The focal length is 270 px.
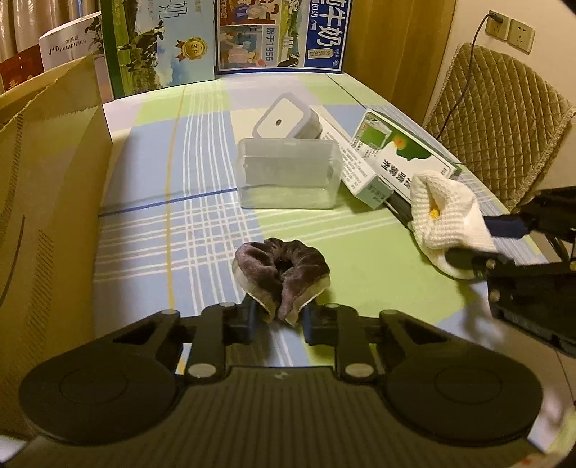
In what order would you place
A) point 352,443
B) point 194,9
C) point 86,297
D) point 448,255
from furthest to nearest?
point 194,9 → point 448,255 → point 86,297 → point 352,443

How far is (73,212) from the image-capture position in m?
0.152

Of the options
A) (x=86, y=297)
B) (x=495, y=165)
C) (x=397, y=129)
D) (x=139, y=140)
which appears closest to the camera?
(x=86, y=297)

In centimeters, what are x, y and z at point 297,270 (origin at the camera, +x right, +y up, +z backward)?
(0.8, -2.1, -13.5)

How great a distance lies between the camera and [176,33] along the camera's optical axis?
35.1 centimetres

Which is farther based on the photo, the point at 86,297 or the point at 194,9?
the point at 194,9

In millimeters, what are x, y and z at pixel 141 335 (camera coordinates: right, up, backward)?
(-48, -37, -78)

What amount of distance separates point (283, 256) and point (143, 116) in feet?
1.106

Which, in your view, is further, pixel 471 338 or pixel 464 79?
pixel 464 79

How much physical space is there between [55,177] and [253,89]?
372 mm

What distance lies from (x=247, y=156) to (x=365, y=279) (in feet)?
0.442

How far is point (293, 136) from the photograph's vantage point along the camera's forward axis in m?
0.241

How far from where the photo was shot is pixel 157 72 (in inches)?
15.47

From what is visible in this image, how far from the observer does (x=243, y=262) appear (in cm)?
13.9

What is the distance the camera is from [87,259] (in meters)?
0.164

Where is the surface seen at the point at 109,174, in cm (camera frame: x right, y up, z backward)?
(-19.1, 6.0, -25.0)

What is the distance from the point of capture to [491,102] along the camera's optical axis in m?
0.511

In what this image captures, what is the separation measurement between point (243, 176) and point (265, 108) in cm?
18.9

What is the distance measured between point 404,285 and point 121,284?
209 millimetres

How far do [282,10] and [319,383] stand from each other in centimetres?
57.4

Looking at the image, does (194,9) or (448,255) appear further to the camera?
(194,9)

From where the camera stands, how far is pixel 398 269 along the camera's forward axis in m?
0.194

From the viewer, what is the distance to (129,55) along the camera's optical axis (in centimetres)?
34.5
